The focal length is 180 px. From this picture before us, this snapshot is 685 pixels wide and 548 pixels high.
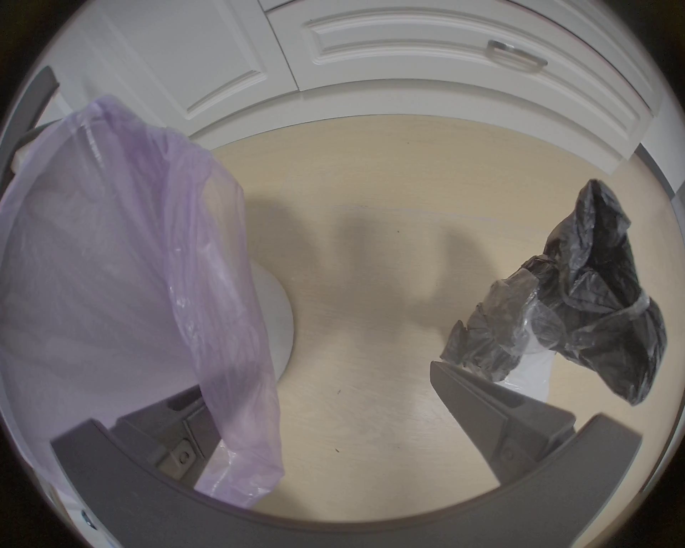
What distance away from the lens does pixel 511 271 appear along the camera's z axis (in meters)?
0.172

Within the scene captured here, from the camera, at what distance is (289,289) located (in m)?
0.233

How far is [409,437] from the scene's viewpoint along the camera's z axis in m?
0.148

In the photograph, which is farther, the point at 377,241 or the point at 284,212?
the point at 284,212

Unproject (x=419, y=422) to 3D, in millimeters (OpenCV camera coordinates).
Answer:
(80, 153, 151)

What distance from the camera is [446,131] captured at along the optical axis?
0.859 ft

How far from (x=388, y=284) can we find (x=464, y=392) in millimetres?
149

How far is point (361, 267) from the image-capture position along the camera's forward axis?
0.717 ft

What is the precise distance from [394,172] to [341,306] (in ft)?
0.693

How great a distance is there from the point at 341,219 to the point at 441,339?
0.631 feet

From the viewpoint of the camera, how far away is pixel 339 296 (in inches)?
8.42

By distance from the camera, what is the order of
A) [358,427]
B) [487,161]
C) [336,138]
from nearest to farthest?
1. [358,427]
2. [487,161]
3. [336,138]

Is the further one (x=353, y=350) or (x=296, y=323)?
(x=296, y=323)

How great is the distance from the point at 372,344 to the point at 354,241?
0.125 meters

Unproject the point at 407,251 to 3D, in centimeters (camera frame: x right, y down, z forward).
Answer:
(7.7, -2.7, 21.1)

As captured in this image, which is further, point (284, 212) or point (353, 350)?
point (284, 212)

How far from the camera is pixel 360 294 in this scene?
20.9 cm

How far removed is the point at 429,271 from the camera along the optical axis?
0.197 meters

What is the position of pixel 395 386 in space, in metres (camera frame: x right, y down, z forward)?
(0.054, 0.116, 0.169)

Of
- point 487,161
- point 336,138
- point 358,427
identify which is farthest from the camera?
point 336,138

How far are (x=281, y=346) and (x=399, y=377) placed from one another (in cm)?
13.4

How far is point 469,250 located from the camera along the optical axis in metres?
0.193

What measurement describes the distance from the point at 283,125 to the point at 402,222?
404 millimetres
